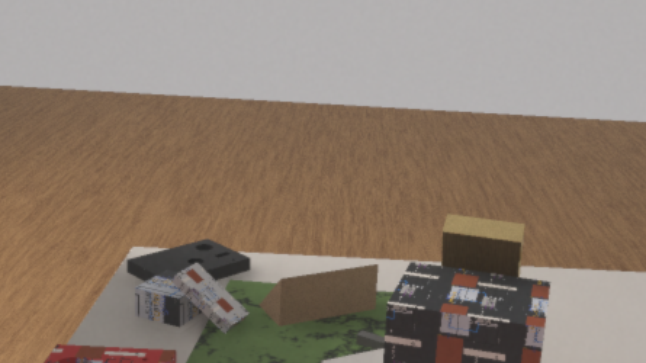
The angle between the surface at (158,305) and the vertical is 0°.
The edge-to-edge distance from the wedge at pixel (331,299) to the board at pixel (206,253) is 9.8 cm.
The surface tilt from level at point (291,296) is 90°.
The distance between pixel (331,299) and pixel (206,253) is 23.3 cm.
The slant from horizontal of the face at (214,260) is 3°.
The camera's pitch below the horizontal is 17°.
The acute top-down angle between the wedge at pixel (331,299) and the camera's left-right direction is 26°.
